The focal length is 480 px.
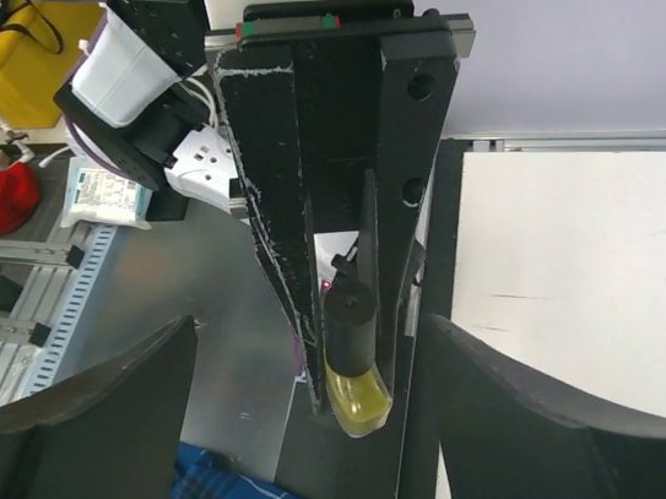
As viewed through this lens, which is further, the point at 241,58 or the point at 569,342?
the point at 569,342

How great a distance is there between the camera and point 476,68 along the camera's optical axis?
61.9cm

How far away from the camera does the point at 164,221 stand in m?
0.703

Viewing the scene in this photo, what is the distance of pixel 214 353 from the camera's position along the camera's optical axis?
58.1 centimetres

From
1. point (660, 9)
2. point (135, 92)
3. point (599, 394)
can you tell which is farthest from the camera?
point (660, 9)

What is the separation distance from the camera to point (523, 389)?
90mm

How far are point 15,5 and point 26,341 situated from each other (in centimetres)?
193.6

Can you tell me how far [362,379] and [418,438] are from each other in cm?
38.1

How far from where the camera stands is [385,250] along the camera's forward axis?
0.160m

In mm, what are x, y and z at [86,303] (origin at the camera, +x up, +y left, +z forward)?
(-77, 353, 665)

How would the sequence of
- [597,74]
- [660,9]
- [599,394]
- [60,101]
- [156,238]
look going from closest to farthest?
[60,101], [599,394], [660,9], [597,74], [156,238]

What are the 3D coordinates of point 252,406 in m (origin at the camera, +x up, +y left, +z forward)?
(-0.180, 0.093, 0.538)

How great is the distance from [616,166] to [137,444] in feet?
2.132

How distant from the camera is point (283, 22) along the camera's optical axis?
0.451ft

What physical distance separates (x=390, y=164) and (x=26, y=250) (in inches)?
29.77

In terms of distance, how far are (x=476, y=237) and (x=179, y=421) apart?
515mm

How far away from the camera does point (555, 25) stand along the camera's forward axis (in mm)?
555

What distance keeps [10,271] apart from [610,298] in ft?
2.764

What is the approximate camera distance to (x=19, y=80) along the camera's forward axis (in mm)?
1942

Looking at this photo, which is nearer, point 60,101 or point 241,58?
point 241,58

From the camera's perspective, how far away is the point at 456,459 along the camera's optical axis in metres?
0.117

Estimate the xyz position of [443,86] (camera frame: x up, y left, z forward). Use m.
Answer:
(0.045, -0.030, 0.136)

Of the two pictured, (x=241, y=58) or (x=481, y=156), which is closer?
(x=241, y=58)
